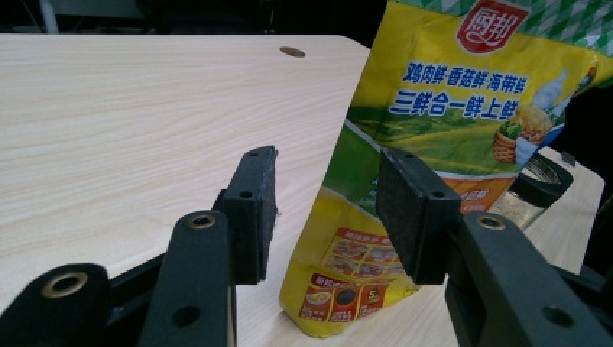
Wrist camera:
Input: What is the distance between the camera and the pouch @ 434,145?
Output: It's roughly 10.7 centimeters from the lens.
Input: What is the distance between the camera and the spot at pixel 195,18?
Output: It's roughly 124.3 centimeters from the lens.
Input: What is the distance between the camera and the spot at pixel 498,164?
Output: It's roughly 13.6 centimeters from the lens.
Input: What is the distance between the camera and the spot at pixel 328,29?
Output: It's roughly 156.4 centimeters from the lens.
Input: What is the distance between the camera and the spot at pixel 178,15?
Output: It's roughly 121.3 centimeters from the lens.
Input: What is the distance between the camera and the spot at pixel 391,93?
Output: It's roughly 10.2 centimeters from the lens.
